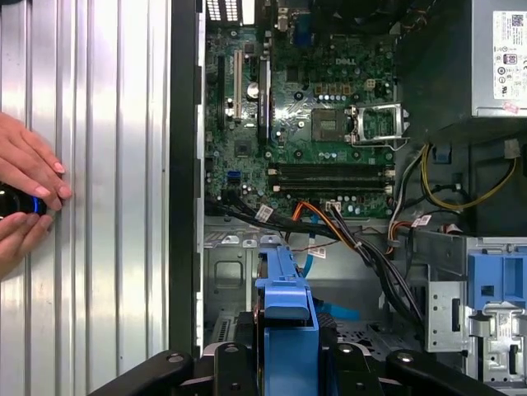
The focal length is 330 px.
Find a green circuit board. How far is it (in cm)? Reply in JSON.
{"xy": [324, 77], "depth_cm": 42.1}
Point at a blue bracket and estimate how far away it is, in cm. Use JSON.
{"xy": [291, 325], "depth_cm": 12.5}
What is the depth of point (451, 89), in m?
0.313
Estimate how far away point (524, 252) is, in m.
0.274
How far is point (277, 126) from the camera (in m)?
0.420
